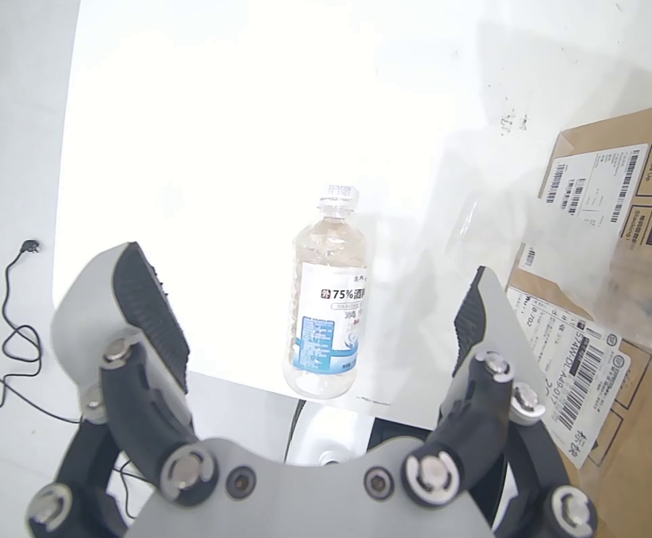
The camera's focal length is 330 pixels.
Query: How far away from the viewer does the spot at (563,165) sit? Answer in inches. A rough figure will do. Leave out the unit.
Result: 10
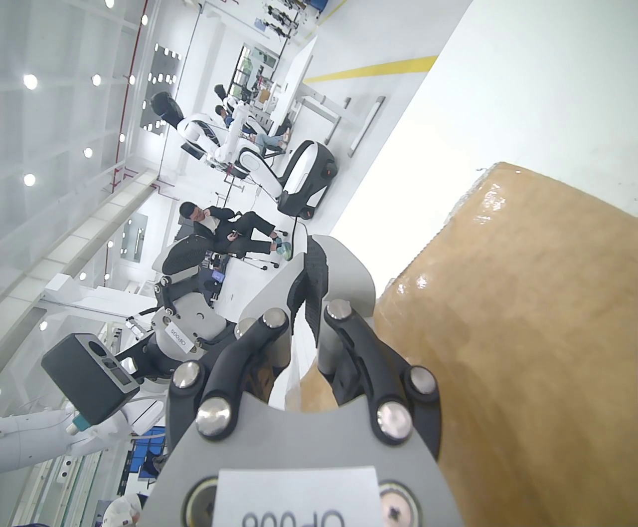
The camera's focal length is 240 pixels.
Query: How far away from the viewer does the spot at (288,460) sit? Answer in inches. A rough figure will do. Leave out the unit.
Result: 2
